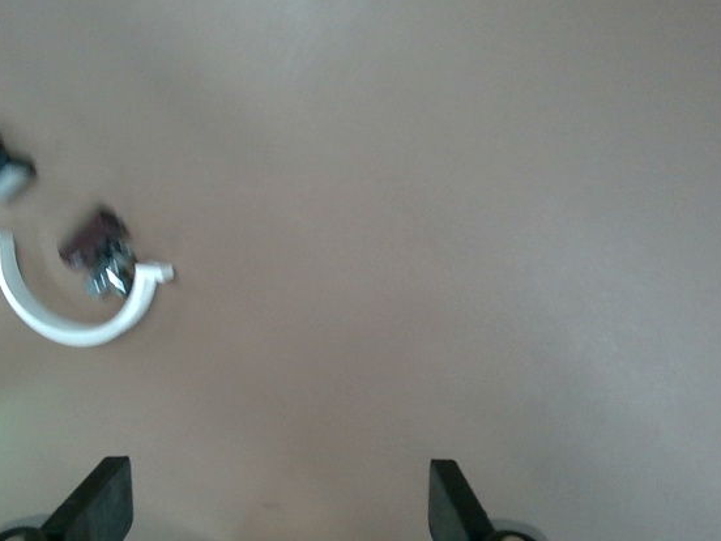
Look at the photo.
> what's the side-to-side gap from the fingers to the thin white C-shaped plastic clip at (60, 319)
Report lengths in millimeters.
250 mm to the left.
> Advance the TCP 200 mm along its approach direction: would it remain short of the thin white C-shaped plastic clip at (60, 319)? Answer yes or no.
Yes.
